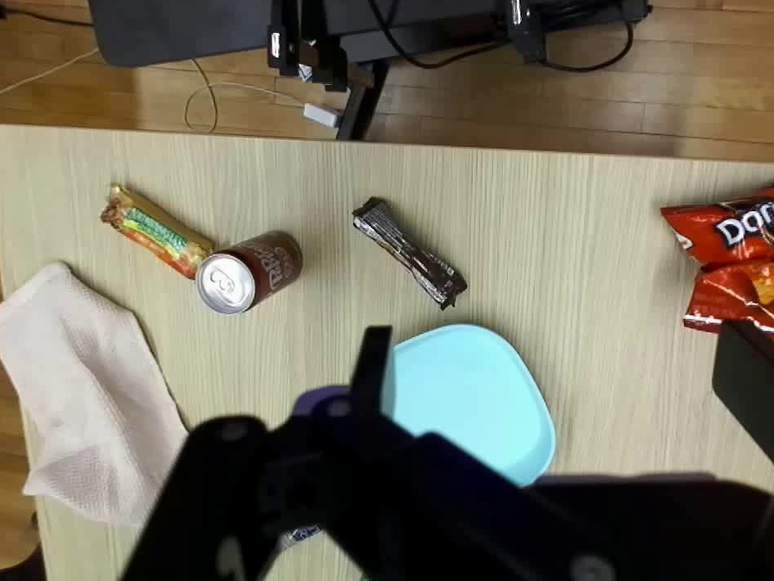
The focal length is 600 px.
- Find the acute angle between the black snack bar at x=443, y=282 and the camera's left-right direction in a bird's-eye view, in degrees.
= 41
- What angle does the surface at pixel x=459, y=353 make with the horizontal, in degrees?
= 1
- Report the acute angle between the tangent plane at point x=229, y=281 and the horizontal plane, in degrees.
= 2
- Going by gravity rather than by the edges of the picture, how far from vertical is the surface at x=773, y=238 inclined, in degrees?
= 80
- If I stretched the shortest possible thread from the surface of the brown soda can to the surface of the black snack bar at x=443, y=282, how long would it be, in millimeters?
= 63
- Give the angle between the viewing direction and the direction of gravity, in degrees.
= 22
